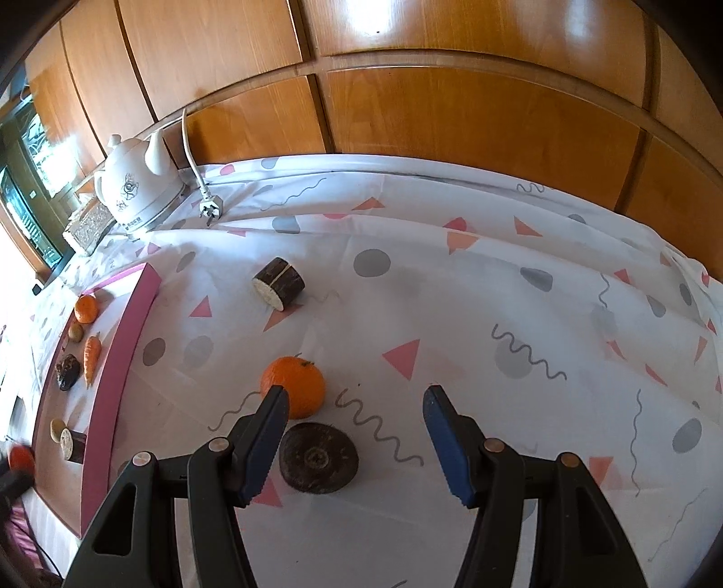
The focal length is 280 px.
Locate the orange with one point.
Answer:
(294,391)

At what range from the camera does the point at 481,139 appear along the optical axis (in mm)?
235

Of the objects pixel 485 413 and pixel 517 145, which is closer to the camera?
pixel 485 413

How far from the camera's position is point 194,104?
30.1cm

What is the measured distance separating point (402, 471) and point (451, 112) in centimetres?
32.5

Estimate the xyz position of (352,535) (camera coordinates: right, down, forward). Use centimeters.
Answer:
(-0.2, 12.2, 12.0)

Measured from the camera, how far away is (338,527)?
0.123 m

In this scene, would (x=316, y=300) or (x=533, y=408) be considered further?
(x=316, y=300)

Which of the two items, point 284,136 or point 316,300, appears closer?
point 316,300

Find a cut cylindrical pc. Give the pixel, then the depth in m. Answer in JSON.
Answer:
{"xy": [279, 284], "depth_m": 0.196}

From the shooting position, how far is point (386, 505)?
0.128m

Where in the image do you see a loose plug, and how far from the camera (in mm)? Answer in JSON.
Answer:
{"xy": [211, 209], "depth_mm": 315}

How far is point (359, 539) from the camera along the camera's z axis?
0.117m

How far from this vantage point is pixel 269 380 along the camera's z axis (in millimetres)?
151

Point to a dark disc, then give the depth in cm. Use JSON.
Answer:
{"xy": [319, 458], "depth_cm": 13.2}

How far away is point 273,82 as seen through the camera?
0.833 feet

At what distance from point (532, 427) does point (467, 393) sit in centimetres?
5.0

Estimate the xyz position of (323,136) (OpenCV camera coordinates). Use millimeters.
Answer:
(-41, -234, 309)

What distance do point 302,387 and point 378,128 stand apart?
0.967 ft

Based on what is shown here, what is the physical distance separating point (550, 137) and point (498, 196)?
0.326 ft

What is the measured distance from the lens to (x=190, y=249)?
0.282m
